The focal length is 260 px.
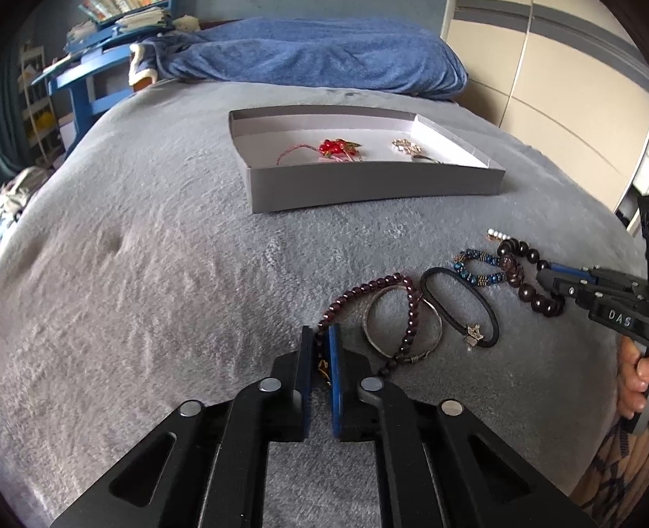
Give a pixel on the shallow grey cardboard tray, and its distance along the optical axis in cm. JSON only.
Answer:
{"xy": [364, 182], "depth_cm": 18.6}

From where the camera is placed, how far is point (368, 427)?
6.2 centimetres

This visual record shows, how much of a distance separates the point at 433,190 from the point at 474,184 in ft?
0.20

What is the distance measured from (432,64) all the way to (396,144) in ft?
2.87

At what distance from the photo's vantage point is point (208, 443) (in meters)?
0.06

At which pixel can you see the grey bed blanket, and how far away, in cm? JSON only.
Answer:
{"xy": [153, 266], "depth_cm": 13.6}

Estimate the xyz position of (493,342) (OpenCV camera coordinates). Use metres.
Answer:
(0.095, 0.044, 0.119)

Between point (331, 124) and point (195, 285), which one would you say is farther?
point (331, 124)

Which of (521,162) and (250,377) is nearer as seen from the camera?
(250,377)

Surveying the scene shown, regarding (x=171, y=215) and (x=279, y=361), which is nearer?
(x=279, y=361)

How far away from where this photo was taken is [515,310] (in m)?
0.14

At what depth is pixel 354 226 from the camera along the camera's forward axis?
0.18 meters

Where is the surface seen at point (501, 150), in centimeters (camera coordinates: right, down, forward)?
(41.9, -27.1, 47.0)

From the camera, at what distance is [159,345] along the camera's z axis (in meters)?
0.10

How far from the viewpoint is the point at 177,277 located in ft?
0.43

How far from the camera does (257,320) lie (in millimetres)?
120

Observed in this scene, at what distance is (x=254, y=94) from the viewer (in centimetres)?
50.3

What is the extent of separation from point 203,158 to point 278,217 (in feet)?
0.46

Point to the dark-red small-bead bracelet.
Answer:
(366,304)

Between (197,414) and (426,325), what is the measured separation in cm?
11.5
